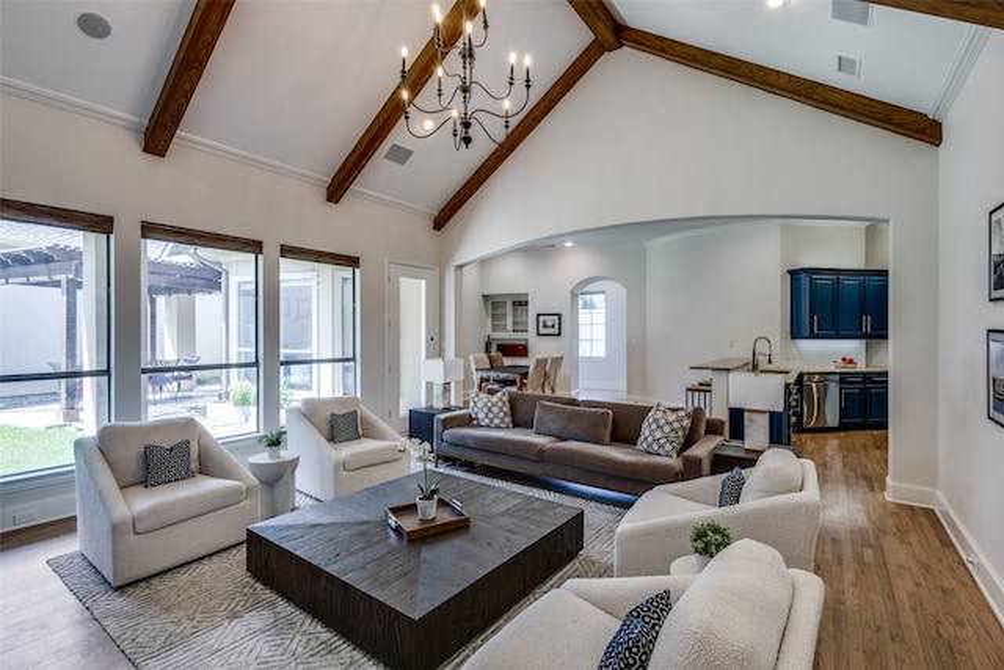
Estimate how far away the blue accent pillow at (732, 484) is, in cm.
265.2
